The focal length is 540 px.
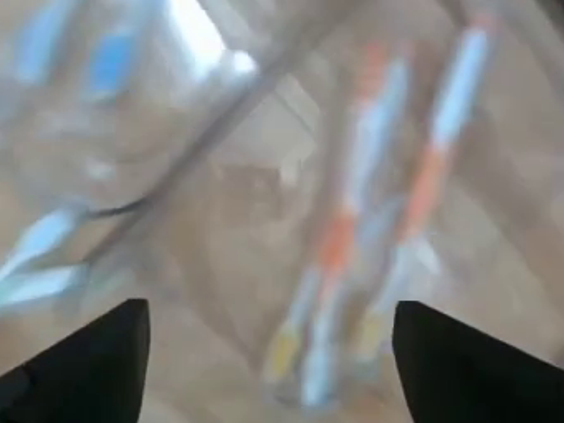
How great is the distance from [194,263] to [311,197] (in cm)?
7.0

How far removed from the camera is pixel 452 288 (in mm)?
307

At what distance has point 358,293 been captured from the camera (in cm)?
28.8

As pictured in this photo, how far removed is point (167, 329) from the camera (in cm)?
27.9

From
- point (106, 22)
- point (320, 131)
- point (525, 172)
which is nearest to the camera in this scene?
point (106, 22)

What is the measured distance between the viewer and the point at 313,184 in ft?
0.927

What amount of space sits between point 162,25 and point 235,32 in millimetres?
36

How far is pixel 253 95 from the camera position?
0.891ft

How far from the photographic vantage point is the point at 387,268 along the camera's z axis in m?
0.290

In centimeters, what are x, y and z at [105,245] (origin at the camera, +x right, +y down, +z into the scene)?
(-9.1, 1.7, 26.7)

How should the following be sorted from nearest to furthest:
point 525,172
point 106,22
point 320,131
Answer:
1. point 106,22
2. point 320,131
3. point 525,172

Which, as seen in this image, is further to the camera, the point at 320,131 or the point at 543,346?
the point at 543,346

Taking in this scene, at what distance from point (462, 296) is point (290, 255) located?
0.330 ft

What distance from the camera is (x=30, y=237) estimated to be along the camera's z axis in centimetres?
25.7

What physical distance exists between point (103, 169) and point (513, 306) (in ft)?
0.778

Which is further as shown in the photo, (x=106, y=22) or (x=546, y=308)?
(x=546, y=308)

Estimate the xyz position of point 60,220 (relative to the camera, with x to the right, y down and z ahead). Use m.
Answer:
(-0.111, 0.004, 0.259)

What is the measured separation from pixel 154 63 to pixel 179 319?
5.15 inches

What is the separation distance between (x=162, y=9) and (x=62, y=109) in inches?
2.70

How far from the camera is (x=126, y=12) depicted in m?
0.250

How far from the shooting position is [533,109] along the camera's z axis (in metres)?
0.302

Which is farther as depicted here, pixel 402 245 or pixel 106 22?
pixel 402 245

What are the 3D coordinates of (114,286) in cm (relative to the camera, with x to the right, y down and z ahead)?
(-8.7, 3.9, 27.0)
